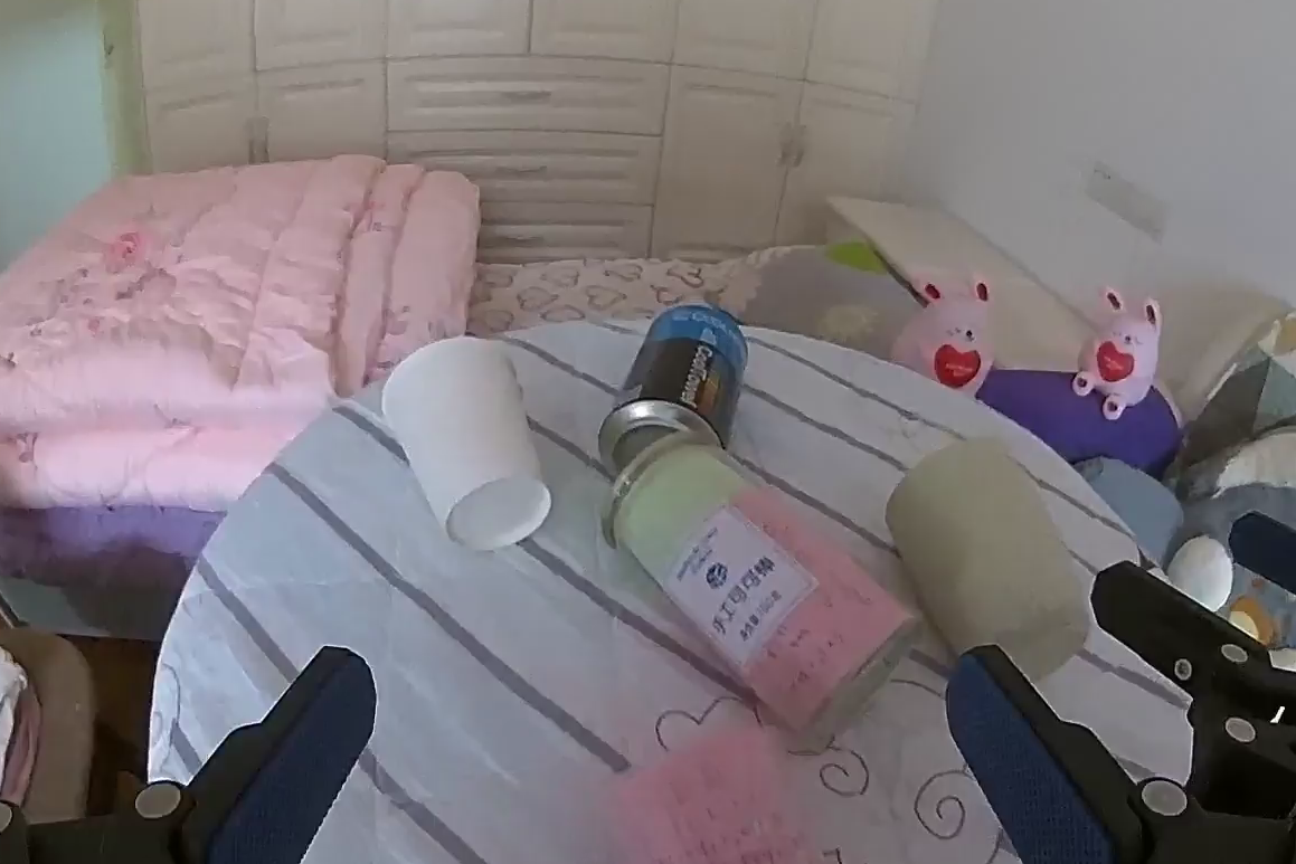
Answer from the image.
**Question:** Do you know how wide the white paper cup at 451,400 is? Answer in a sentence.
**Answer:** To fit around the white paper cup at 451,400, the fingers should spread 5.8 cm.

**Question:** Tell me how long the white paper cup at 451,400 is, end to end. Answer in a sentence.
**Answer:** The span of the white paper cup at 451,400 along its longest direction is 10.4 cm.

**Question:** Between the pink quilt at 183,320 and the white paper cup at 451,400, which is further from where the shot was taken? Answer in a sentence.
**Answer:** Comparing the pink quilt at 183,320 and the white paper cup at 451,400, the more distant object is the pink quilt.

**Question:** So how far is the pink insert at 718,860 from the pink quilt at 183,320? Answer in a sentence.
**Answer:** Going straight from the pink insert at 718,860 to the pink quilt at 183,320 covers 90.9 cm.

